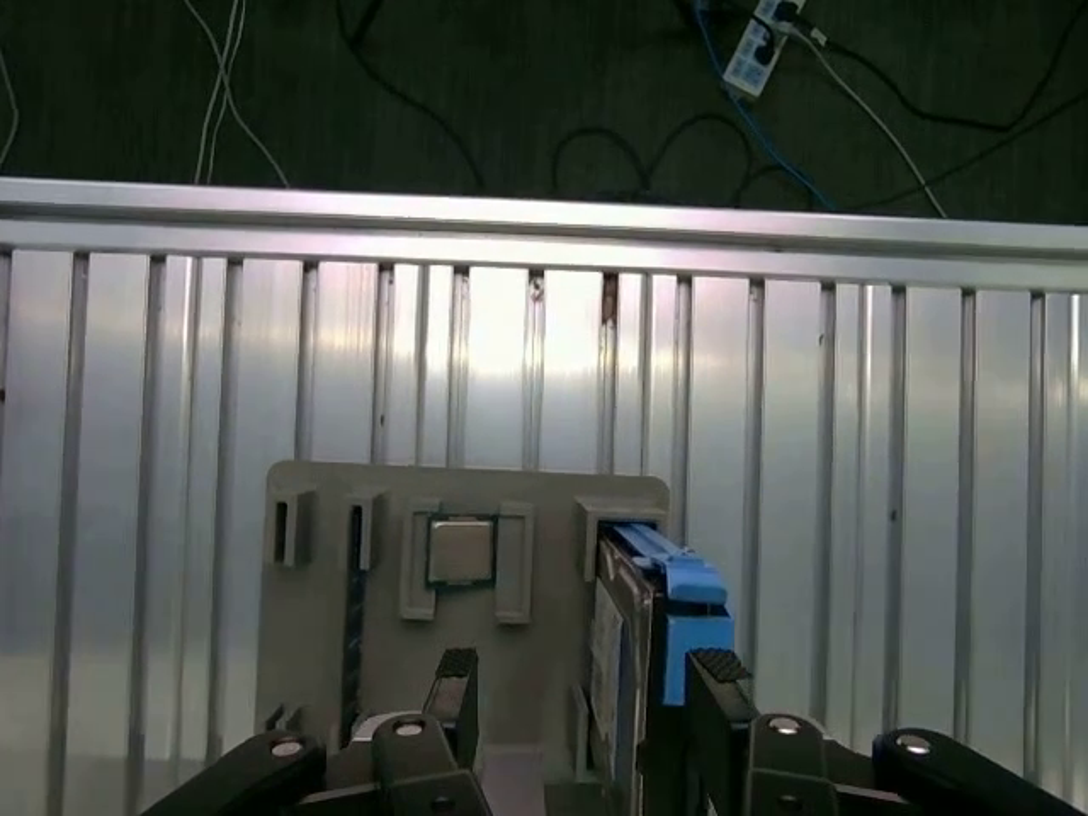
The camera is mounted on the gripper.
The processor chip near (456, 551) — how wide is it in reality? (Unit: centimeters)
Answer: 3.1 centimeters
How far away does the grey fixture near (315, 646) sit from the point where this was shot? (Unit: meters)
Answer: 0.341 meters
